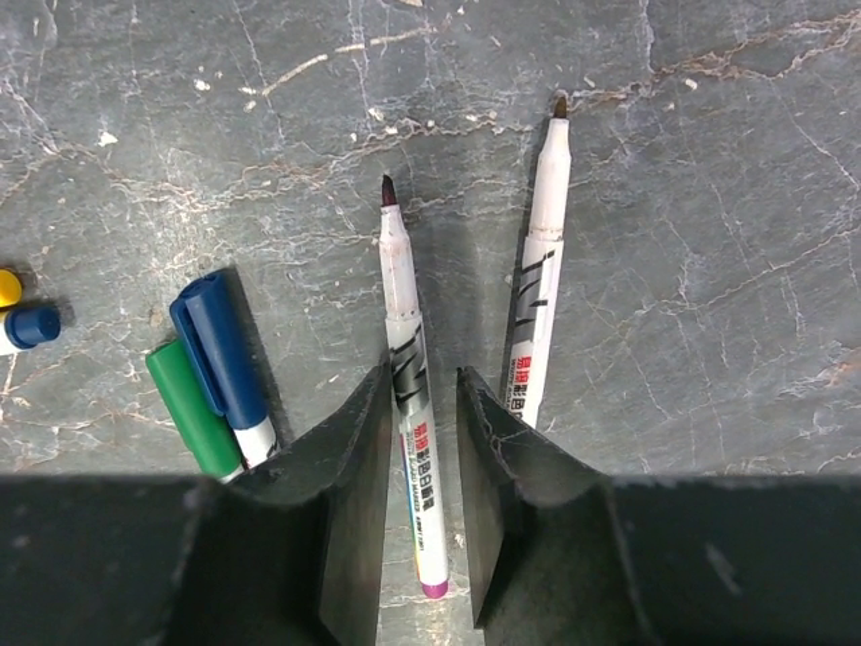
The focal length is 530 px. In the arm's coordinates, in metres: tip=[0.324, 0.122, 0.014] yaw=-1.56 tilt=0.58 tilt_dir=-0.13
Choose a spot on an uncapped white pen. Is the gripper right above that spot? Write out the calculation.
Uncapped white pen: at (401, 288)
Spot straight below the gripper: (423, 383)
Gap right in the image ≈ -0.007 m
Gap up in the image ≈ 0.029 m
Image right, in the arm's axes = (cos(yaw), sin(yaw)) = (cos(-1.56), sin(-1.56)) = (0.011, -1.000)
Image up, in the arm's axes = (-sin(yaw), cos(yaw)) = (1.000, 0.011)
Move = gap right × image right + gap up × image up = -0.007 × (0.011, -1.000) + 0.029 × (1.000, 0.011) = (0.029, 0.007) m
Goal = tip + move = (0.324, 0.122) + (0.029, 0.007) = (0.353, 0.129) m
Length of the move = √(0.029² + 0.007²) = 0.030 m
Lined up (within 0.02 m)? 0.030 ≥ 0.02, so no
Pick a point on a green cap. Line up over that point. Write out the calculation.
Green cap: at (186, 404)
Spot straight below the gripper: (423, 383)
Gap right in the image ≈ -0.064 m
Gap up in the image ≈ -0.001 m
Image right, in the arm's axes = (cos(yaw), sin(yaw)) = (cos(-1.56), sin(-1.56)) = (0.011, -1.000)
Image up, in the arm's axes = (-sin(yaw), cos(yaw)) = (1.000, 0.011)
Move = gap right × image right + gap up × image up = -0.064 × (0.011, -1.000) + (-0.001) × (1.000, 0.011) = (-0.002, 0.064) m
Goal = tip + move = (0.324, 0.122) + (-0.002, 0.064) = (0.322, 0.186) m
Length of the move = √((-0.002)² + 0.064²) = 0.064 m
Lined up already (within 0.02 m)? 0.064 ≥ 0.02, so no
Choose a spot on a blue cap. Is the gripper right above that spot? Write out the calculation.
Blue cap: at (218, 339)
Spot straight below the gripper: (423, 383)
Gap right in the image ≈ -0.053 m
Gap up in the image ≈ 0.018 m
Image right, in the arm's axes = (cos(yaw), sin(yaw)) = (cos(-1.56), sin(-1.56)) = (0.011, -1.000)
Image up, in the arm's axes = (-sin(yaw), cos(yaw)) = (1.000, 0.011)
Move = gap right × image right + gap up × image up = -0.053 × (0.011, -1.000) + 0.018 × (1.000, 0.011) = (0.017, 0.053) m
Goal = tip + move = (0.324, 0.122) + (0.017, 0.053) = (0.341, 0.175) m
Length of the move = √(0.017² + 0.053²) = 0.056 m
Lined up (within 0.02 m)? 0.056 ≥ 0.02, so no
